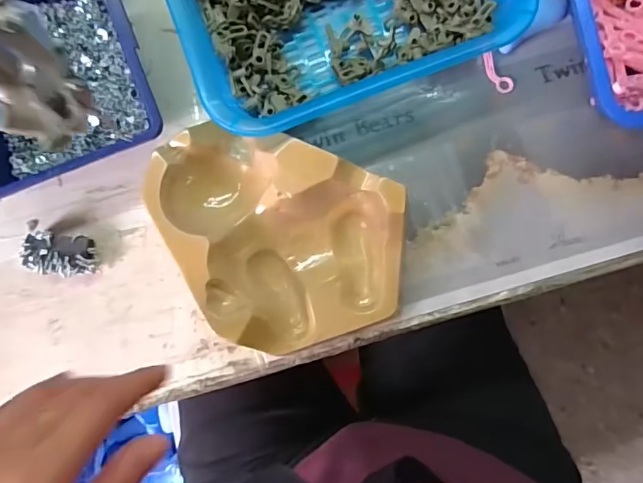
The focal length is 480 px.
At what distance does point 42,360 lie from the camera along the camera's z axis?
387 mm

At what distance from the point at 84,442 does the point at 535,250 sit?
319 millimetres

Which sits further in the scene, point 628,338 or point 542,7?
point 628,338

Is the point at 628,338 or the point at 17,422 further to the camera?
the point at 628,338

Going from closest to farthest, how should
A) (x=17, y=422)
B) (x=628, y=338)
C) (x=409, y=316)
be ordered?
(x=17, y=422), (x=409, y=316), (x=628, y=338)

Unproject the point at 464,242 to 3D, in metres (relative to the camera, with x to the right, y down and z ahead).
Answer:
(0.113, -0.002, 0.373)

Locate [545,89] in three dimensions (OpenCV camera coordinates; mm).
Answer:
(185, -127, 375)

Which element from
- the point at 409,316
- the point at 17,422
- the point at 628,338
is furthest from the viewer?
the point at 628,338

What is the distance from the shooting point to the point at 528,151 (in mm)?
372

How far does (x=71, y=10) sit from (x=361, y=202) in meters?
0.277

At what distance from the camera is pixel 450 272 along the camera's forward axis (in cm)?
37.2

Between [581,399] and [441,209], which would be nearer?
[441,209]

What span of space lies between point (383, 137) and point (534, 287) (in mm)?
166

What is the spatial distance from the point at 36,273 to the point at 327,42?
299 mm

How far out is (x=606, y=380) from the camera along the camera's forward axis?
103.1cm

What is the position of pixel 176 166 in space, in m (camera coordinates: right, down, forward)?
(-0.105, -0.057, 0.344)

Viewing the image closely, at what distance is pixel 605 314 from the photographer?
1.082 m

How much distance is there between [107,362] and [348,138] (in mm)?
259

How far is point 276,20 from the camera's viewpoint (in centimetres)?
37.3

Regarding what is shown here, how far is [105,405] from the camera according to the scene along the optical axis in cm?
23.6

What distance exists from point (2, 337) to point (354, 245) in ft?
0.934

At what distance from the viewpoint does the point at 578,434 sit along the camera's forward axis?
1.053 meters

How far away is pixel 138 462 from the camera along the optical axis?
24.8cm
